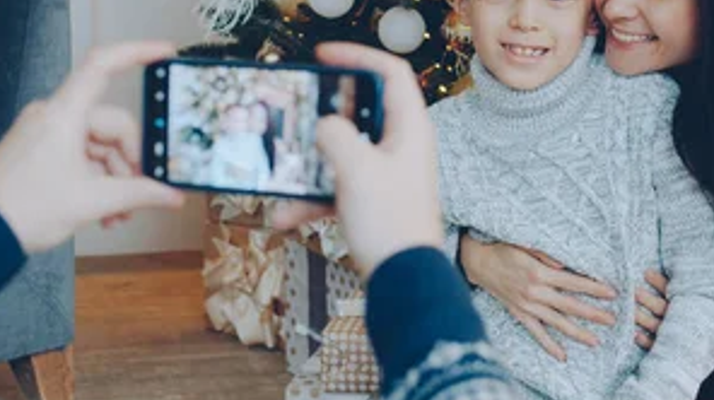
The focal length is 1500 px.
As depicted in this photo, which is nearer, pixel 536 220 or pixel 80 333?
pixel 536 220

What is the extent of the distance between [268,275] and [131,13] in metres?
0.95

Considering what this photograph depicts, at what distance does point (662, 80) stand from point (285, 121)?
0.85 m

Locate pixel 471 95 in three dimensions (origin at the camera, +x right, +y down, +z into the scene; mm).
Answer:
(136, -125, 1783)

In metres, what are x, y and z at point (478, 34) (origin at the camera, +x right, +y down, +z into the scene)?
(0.14, -0.19, 1.70)

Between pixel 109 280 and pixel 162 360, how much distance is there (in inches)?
24.9

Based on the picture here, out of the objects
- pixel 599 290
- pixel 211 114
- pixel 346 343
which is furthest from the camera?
pixel 346 343

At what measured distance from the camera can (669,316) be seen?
5.19 ft

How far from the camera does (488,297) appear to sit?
1703mm

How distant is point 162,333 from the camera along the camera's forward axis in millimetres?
3061

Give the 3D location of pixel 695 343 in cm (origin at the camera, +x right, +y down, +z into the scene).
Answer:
(35, 15, 156)

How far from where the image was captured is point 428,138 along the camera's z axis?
785 mm

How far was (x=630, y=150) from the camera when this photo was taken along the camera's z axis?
1639mm

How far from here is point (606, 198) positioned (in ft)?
5.33

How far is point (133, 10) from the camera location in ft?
11.6

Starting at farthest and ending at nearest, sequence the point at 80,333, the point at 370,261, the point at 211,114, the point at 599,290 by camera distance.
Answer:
the point at 80,333, the point at 599,290, the point at 211,114, the point at 370,261

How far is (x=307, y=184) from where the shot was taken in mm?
904

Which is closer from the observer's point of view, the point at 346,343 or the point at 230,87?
the point at 230,87

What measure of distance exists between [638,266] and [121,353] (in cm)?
153

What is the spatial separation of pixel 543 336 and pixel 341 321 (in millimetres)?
461

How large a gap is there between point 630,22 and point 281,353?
56.3 inches

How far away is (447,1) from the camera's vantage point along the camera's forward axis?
242 cm
